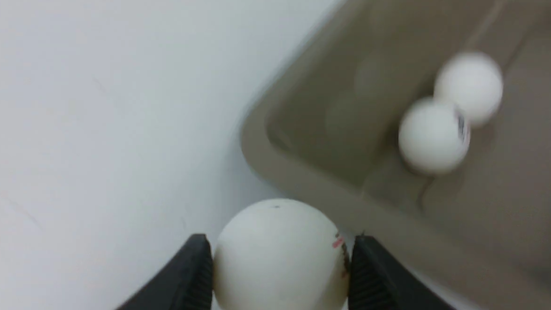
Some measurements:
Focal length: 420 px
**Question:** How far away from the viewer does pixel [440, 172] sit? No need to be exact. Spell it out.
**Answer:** Twenty-five centimetres

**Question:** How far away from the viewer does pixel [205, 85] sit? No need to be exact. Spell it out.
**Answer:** Nineteen centimetres

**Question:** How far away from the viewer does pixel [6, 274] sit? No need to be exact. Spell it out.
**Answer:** Fifteen centimetres

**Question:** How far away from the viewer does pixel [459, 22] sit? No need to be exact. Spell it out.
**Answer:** Thirty centimetres

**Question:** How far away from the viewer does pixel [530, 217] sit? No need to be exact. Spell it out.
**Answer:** Twenty-four centimetres

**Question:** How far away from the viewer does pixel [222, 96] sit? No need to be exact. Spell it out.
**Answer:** Twenty centimetres

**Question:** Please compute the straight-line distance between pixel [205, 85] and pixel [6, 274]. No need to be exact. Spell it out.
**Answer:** Eleven centimetres

